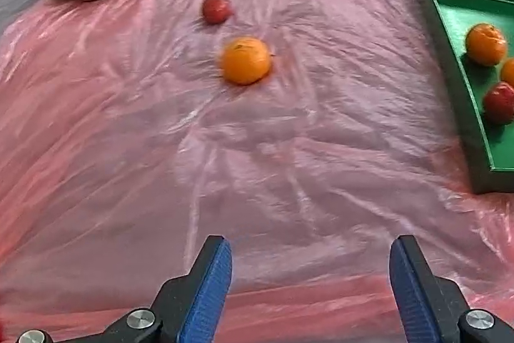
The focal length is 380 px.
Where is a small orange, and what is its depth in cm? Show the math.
Location: (244, 63)
Opposite edges: (219, 61), (271, 61)
Span in the image = 271 − 219 = 52 px
Real span ≈ 4.7 cm
Distance from the camera = focal length × real span ÷ span in the image = 380 × 4.7 ÷ 52 = 34.3 cm
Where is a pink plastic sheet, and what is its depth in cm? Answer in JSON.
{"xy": [105, 145], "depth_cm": 29.0}
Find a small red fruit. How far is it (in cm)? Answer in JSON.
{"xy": [501, 103], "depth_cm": 29.3}
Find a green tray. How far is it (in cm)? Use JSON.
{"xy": [511, 173], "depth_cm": 24.7}
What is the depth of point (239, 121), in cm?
30.9
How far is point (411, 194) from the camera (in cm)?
26.3
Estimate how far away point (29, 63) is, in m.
0.348
